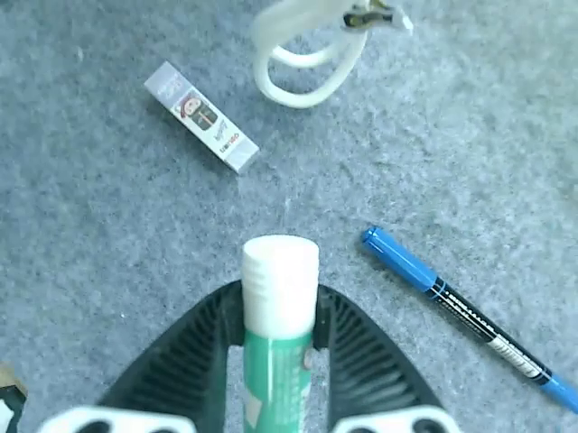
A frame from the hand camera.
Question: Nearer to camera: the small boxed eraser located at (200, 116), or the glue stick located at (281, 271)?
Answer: the glue stick

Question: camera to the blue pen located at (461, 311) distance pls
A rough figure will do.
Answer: 198 millimetres

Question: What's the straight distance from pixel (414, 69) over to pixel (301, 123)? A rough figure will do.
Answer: 65 millimetres

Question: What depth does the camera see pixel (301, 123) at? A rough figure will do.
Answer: 208 millimetres

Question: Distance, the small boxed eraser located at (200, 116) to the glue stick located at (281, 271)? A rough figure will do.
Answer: 111 millimetres

